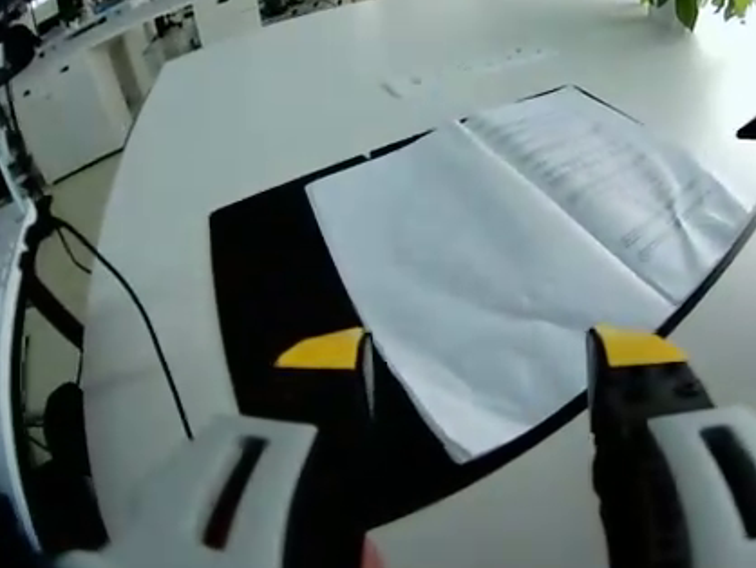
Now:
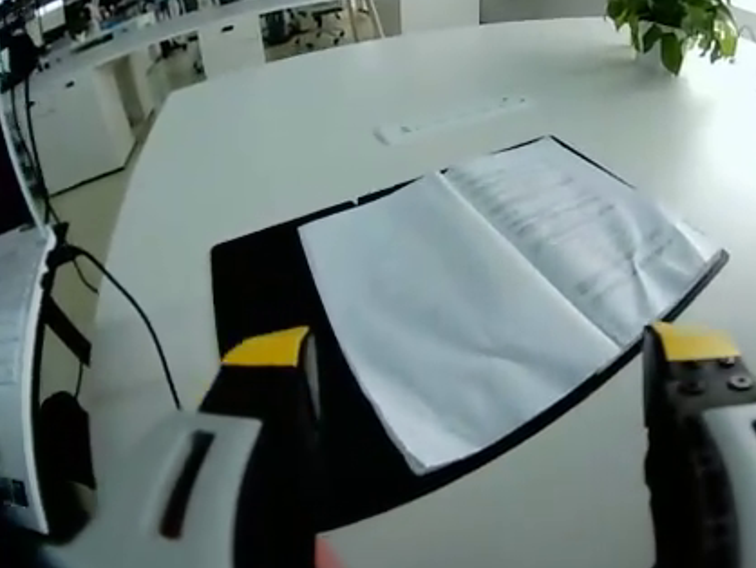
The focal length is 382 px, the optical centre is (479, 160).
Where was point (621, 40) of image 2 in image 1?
out of view
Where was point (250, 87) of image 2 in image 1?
[247, 49]
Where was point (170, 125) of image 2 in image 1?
[166, 92]
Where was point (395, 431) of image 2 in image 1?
[430, 414]
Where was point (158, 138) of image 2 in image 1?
[153, 106]
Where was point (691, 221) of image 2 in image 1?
[725, 172]
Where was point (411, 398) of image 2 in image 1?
[445, 374]
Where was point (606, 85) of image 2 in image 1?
[622, 39]
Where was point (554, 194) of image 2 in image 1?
[583, 142]
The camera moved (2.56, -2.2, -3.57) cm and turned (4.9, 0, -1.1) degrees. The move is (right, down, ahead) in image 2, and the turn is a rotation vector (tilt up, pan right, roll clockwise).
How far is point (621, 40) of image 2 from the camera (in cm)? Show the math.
Match in image 1: out of view, so can't triangulate
Depth by eye: about 116.8 cm
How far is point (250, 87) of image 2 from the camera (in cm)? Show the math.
Match in image 1: (247, 49)
Lens distortion: too large to triangulate
Depth by eye: about 76.5 cm
